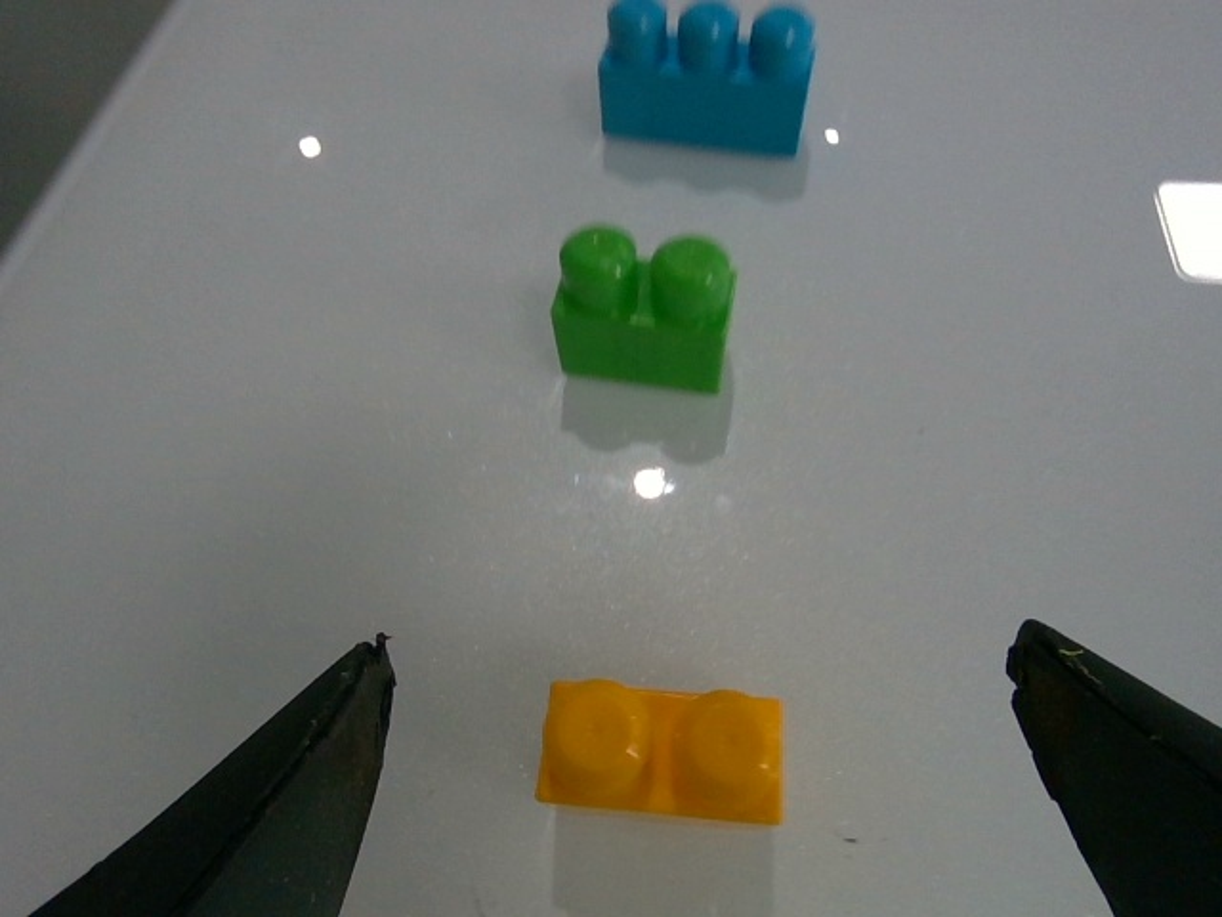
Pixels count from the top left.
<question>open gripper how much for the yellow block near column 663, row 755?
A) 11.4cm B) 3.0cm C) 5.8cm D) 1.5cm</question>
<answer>B) 3.0cm</answer>
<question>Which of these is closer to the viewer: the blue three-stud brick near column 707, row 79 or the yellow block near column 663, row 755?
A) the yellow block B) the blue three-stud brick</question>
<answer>A) the yellow block</answer>
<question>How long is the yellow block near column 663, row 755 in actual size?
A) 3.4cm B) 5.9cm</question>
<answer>B) 5.9cm</answer>
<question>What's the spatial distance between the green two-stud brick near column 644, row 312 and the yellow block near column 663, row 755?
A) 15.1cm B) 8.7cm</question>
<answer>A) 15.1cm</answer>
